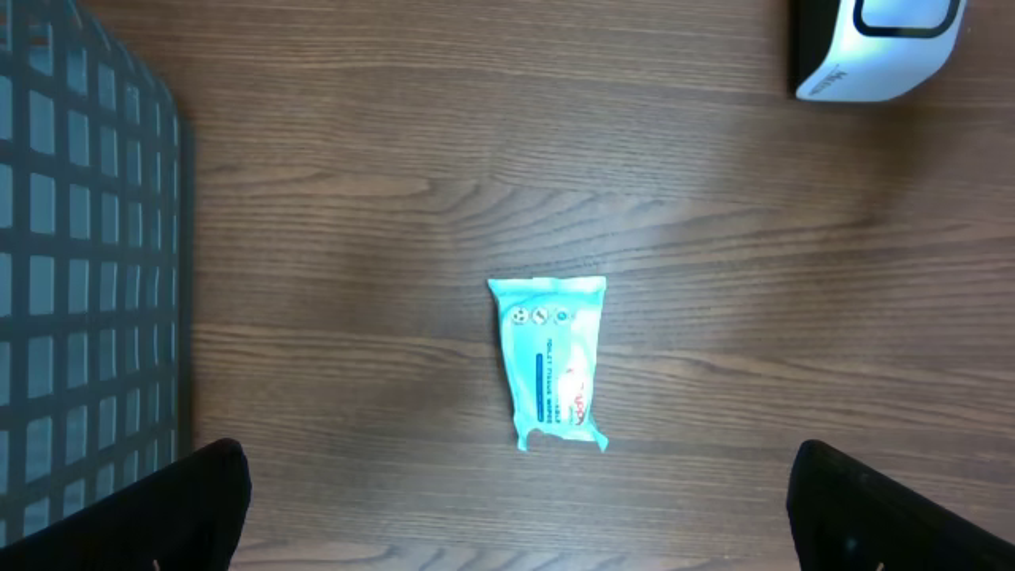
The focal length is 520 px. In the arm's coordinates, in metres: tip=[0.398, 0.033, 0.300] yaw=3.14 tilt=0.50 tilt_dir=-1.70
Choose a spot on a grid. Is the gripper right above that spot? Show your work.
Grid: pixel (89, 124)
Going straight down, the gripper lands at: (482, 345)
Error right in the picture ≈ -0.203 m
Error up in the picture ≈ 0.122 m
Picture right, in the arm's axes = (cos(yaw), sin(yaw)) = (cos(3.14), sin(3.14)) = (-1.000, 0.002)
Picture up, in the arm's axes = (-sin(yaw), cos(yaw)) = (-0.002, -1.000)
Move = error right * picture right + error up * picture up = -0.203 * (-1.000, 0.002) + 0.122 * (-0.002, -1.000) = (0.203, -0.122) m
Target = tip + move = (0.398, 0.033) + (0.203, -0.122) = (0.601, -0.089) m
Distance to move = sqrt(0.203^2 + (-0.122)^2) = 0.237 m
Lined up (within 0.02 m)? 0.237 >= 0.02, so no
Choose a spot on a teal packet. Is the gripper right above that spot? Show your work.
Teal packet: pixel (547, 308)
Going straight down, the gripper lands at: (482, 345)
Error right in the picture ≈ 0.047 m
Error up in the picture ≈ 0.029 m
Picture right, in the arm's axes = (cos(yaw), sin(yaw)) = (cos(3.14), sin(3.14)) = (-1.000, 0.002)
Picture up, in the arm's axes = (-sin(yaw), cos(yaw)) = (-0.002, -1.000)
Move = error right * picture right + error up * picture up = 0.047 * (-1.000, 0.002) + 0.029 * (-0.002, -1.000) = (-0.047, -0.029) m
Target = tip + move = (0.398, 0.033) + (-0.047, -0.029) = (0.351, 0.004) m
Distance to move = sqrt((-0.047)^2 + (-0.029)^2) = 0.055 m
Lined up (within 0.02 m)? 0.055 >= 0.02, so no
